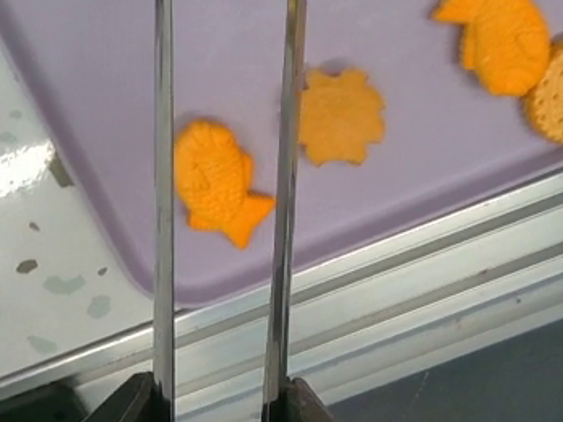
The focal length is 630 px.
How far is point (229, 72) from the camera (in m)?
0.269
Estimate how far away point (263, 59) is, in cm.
26.8
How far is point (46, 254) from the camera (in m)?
0.299
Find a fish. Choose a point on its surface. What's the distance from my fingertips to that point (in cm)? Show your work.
Where the fingertips would meet: pixel (218, 387), depth ≈ 14.8 cm
Fish: pixel (505, 43), depth ≈ 26.4 cm
Forward = object depth - fingertip depth = 26.4 - 14.8 = 11.6 cm
Right of the fingertips ≈ 11.4 cm
Down from the fingertips ≈ -12.5 cm
Distance = √(forward² + right² + down²) = √(11.6² + 11.4² + (-12.5)²) = 20.5 cm
